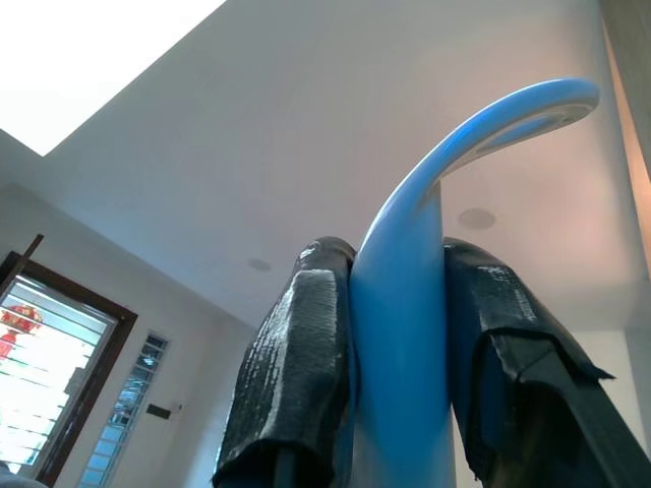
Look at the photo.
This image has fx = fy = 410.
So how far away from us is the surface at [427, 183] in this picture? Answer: About 7.9 cm from the camera.
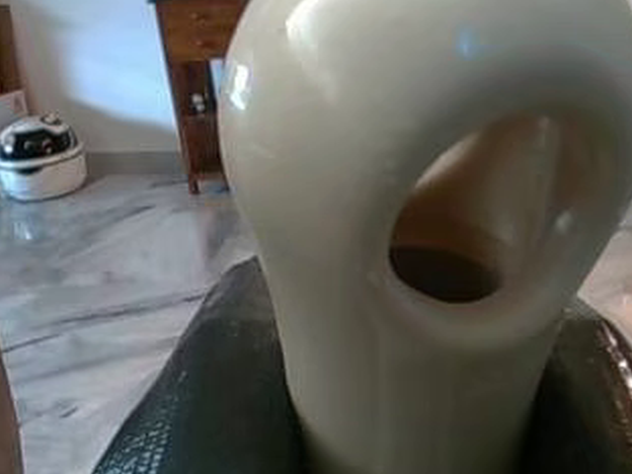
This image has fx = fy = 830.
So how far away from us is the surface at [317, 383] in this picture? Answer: About 6.4 cm from the camera.
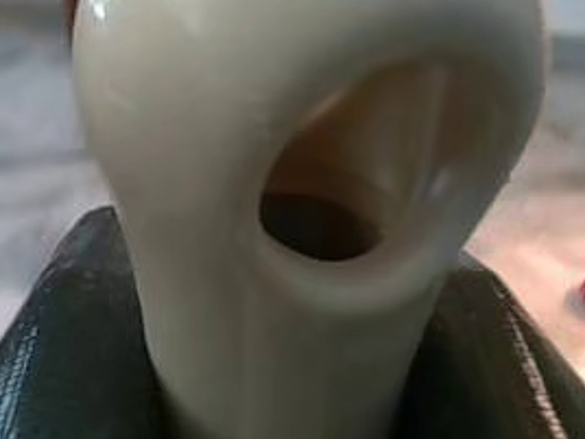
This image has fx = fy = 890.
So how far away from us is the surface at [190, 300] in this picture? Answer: About 6.1 cm from the camera.
